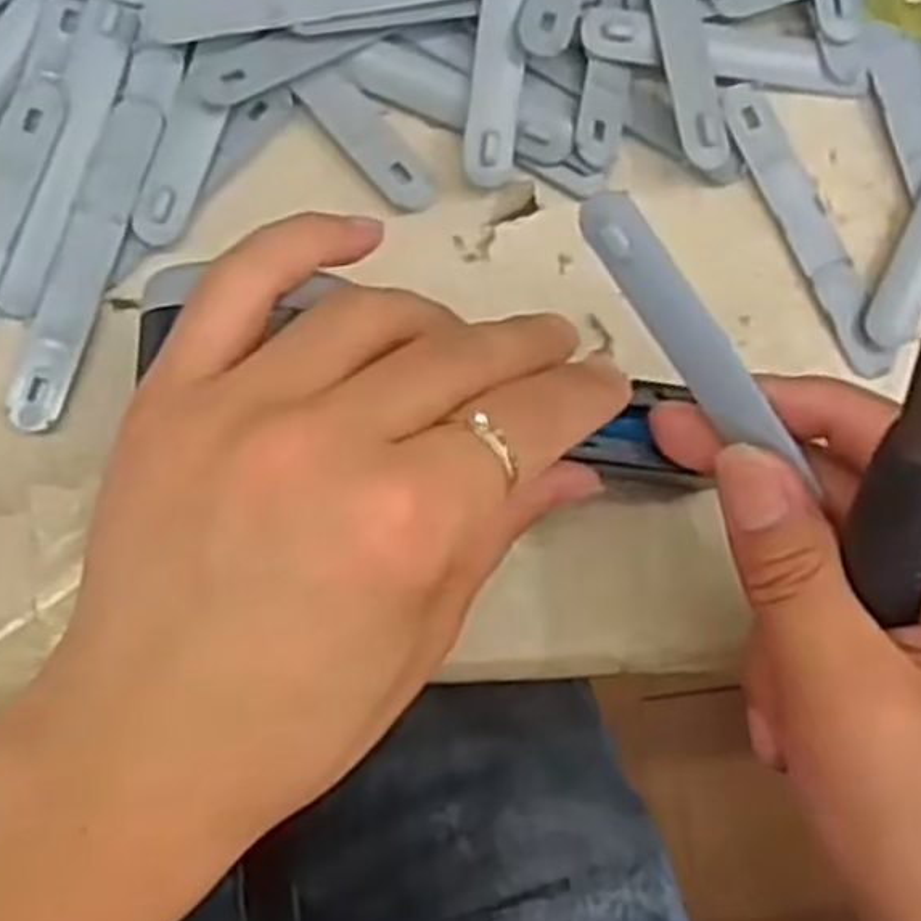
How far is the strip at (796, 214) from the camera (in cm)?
36.2
